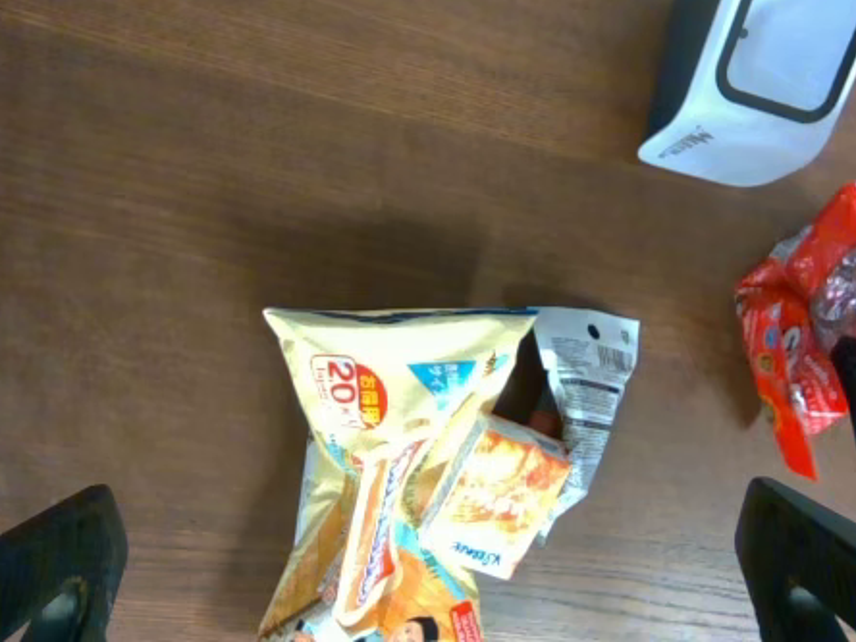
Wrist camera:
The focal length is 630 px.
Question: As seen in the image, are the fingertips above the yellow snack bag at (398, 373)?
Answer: No.

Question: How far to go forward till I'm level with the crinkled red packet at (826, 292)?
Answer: 25.1 cm.

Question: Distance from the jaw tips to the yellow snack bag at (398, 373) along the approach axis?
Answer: 16.9 cm.

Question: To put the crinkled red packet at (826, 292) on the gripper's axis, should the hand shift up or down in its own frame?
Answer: Down.

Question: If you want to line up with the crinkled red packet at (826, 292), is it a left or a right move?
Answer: Right.

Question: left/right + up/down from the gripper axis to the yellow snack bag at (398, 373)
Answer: Left by 1.7 cm and down by 8.4 cm.

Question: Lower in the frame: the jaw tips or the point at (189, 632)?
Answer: The point at (189, 632).

